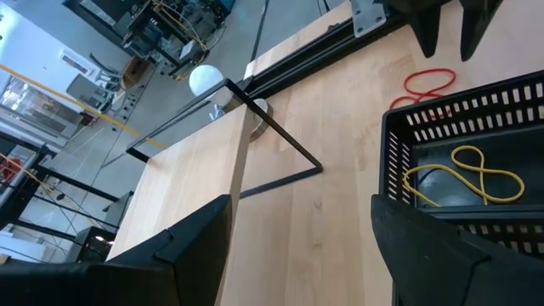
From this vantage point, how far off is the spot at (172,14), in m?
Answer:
Around 3.875 meters
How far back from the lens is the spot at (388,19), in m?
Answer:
Around 0.413 meters
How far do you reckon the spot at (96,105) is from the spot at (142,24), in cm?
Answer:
Around 167.6 centimeters
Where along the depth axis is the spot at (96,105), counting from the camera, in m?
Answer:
Around 4.530 meters
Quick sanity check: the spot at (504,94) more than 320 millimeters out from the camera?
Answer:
No
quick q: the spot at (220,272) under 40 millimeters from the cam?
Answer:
No
